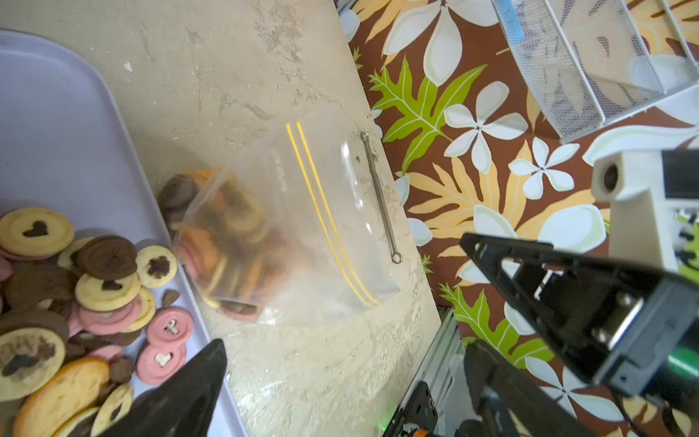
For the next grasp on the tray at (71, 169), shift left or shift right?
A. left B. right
A. left
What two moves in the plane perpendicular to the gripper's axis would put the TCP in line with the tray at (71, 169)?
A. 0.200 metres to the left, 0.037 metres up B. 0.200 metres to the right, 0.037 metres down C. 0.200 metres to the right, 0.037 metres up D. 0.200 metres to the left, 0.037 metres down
A. 0.200 metres to the left, 0.037 metres up
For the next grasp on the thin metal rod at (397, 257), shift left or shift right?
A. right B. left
A. right
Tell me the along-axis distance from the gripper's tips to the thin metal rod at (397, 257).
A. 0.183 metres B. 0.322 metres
B. 0.322 metres
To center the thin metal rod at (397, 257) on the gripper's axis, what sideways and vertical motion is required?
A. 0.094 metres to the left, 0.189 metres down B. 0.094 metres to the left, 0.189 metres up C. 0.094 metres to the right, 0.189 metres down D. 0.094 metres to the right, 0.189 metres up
C. 0.094 metres to the right, 0.189 metres down
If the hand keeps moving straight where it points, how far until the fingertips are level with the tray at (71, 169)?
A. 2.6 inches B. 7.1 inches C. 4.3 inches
C. 4.3 inches
